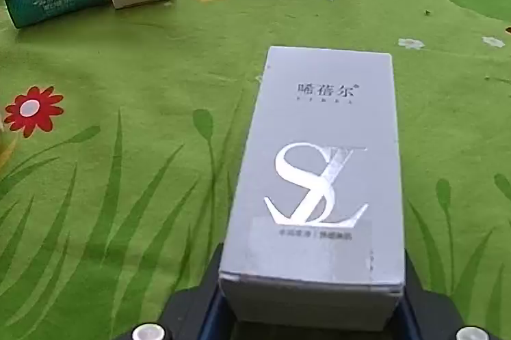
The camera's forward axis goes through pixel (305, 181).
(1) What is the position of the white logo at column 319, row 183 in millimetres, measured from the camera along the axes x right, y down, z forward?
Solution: (2, 9, 105)
